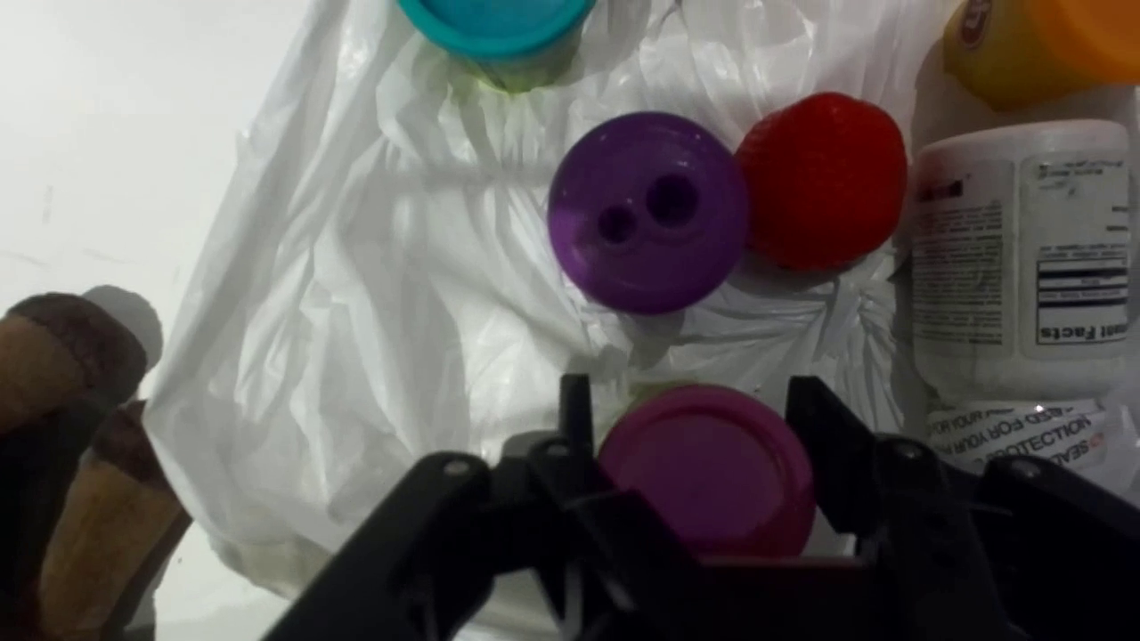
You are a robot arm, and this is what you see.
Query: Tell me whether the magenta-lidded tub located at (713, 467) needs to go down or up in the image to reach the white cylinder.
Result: Up
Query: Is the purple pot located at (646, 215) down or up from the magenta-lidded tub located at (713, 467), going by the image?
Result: Up
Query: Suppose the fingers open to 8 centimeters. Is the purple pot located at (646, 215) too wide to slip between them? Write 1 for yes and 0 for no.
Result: 0
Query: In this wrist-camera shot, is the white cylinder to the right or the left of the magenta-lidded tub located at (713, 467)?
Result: Right
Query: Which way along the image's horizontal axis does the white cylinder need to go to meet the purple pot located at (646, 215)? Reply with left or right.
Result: Left
